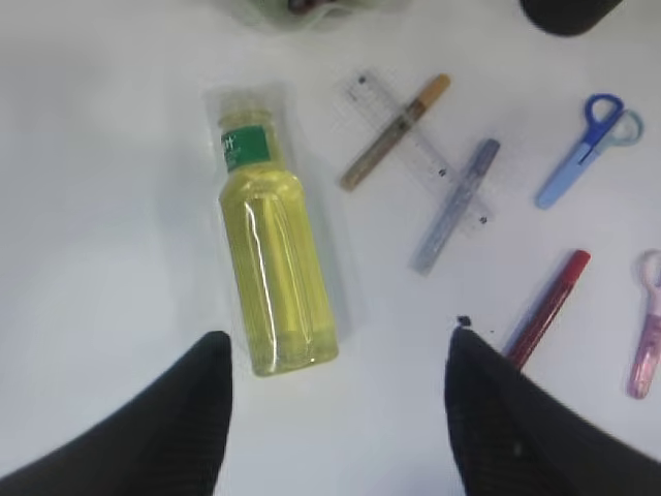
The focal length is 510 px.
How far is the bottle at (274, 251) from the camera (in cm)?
35.9
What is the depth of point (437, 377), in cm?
39.6
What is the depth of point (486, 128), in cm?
43.0
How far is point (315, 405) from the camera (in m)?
0.39
